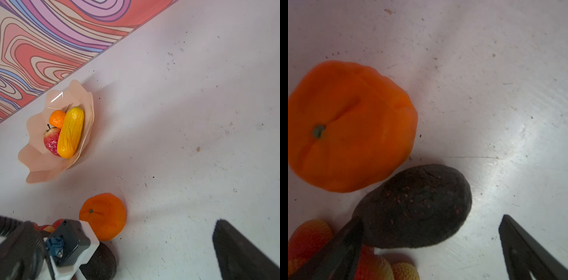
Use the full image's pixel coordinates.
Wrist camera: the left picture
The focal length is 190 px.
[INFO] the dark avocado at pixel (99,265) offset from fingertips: left by 33 mm, down by 231 mm, forward by 110 mm
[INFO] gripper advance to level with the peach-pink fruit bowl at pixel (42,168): 324 mm
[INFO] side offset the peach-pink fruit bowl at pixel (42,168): left by 197 mm
